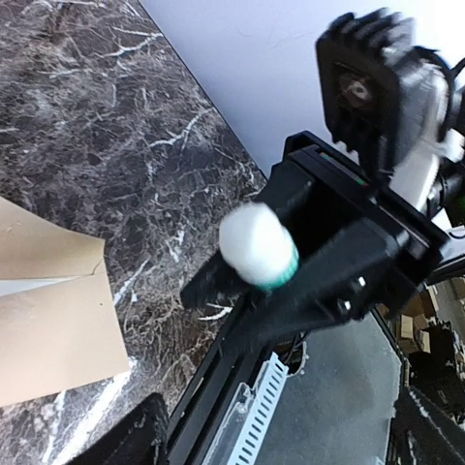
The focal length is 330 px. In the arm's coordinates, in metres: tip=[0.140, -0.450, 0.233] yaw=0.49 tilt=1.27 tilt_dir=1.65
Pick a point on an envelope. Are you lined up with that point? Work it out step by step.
Envelope: at (32, 321)
Going straight down, the gripper lands at: (61, 407)
Error right in the picture ≈ -0.042 m
Error up in the picture ≈ 0.059 m
Picture right, in the arm's axes = (cos(yaw), sin(yaw)) = (cos(0.49), sin(0.49)) = (0.882, 0.471)
Picture up, in the arm's axes = (-sin(yaw), cos(yaw)) = (-0.471, 0.882)
Move = error right × picture right + error up × picture up = -0.042 × (0.882, 0.471) + 0.059 × (-0.471, 0.882) = (-0.065, 0.032) m
Goal = tip + move = (0.140, -0.450) + (-0.065, 0.032) = (0.075, -0.418) m
Length of the move = √((-0.065)² + 0.032²) = 0.072 m
Lined up (within 0.02 m)? 0.072 ≥ 0.02, so no
